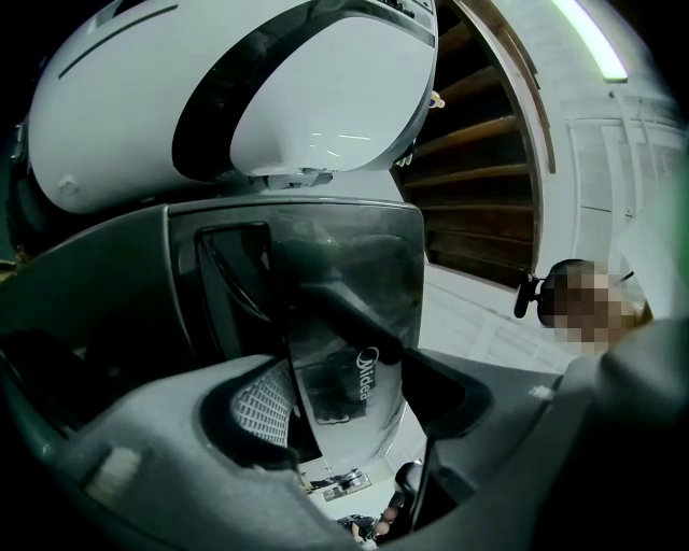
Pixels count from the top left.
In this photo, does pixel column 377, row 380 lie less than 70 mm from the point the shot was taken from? No
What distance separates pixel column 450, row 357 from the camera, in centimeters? About 7.1 cm
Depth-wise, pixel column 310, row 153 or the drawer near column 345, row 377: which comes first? The drawer near column 345, row 377
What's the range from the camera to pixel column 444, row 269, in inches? About 69.7 in
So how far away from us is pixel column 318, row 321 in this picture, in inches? About 3.3 in
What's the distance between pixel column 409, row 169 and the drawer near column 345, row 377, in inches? About 71.1 in
